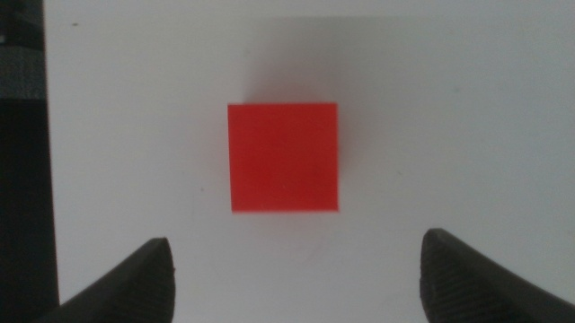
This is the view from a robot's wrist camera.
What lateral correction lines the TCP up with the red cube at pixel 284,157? left by 0.6 cm
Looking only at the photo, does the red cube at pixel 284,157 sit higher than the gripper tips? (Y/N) Y
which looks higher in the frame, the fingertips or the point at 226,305 the fingertips
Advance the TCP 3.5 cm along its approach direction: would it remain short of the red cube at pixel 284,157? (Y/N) Y
